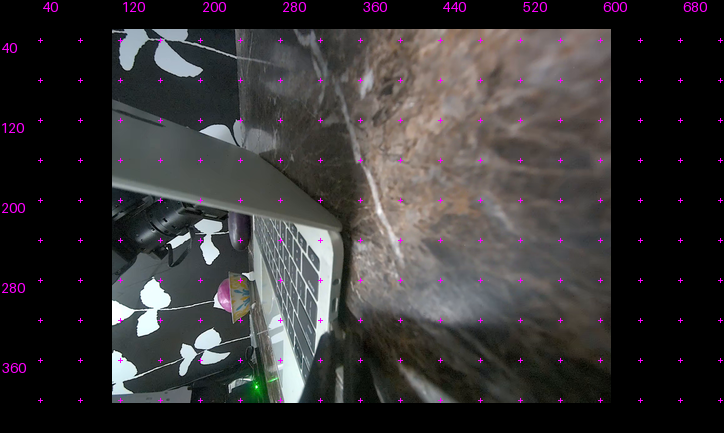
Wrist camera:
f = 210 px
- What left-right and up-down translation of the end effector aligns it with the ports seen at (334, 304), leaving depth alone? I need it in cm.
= left: 0.2 and up: 0.8
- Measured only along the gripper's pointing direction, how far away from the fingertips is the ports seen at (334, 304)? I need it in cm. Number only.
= 1.3
